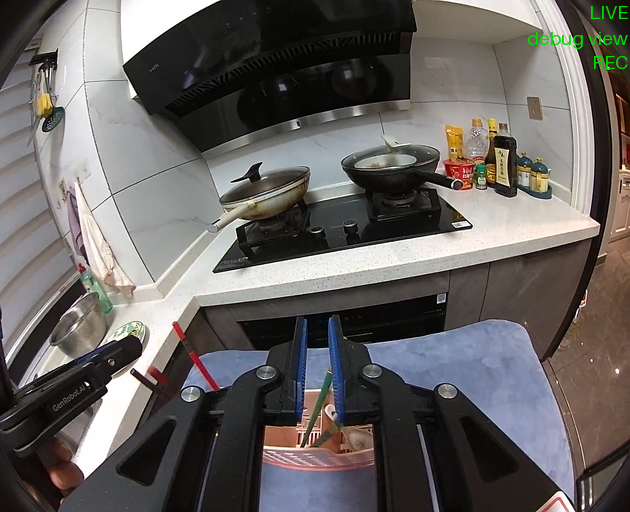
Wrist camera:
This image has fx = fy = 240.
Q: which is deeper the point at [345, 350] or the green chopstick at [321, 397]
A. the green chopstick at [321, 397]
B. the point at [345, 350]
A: A
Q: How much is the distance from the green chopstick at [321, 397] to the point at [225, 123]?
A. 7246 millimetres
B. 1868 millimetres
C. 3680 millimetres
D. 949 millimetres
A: D
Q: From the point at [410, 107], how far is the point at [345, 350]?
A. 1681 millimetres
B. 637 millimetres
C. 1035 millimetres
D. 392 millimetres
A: C
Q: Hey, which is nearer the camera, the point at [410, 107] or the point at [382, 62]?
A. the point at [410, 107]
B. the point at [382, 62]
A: B
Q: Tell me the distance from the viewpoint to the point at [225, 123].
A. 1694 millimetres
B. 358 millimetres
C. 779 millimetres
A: C
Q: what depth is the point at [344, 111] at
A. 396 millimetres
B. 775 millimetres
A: B
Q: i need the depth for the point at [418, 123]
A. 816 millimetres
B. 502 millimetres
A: A
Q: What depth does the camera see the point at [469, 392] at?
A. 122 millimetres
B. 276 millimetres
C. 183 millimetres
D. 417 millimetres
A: B
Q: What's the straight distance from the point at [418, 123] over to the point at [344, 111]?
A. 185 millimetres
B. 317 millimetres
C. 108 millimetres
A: B
